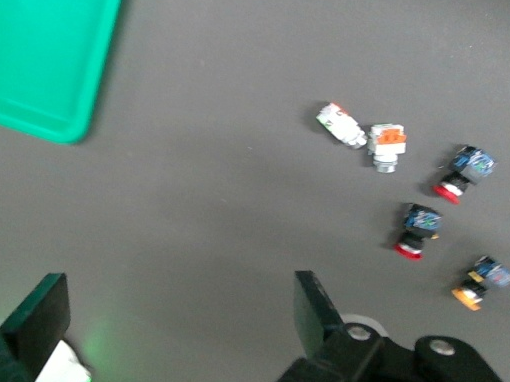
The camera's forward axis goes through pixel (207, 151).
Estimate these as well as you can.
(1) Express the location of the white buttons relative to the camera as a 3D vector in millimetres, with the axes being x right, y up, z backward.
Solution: (168, 33, -481)
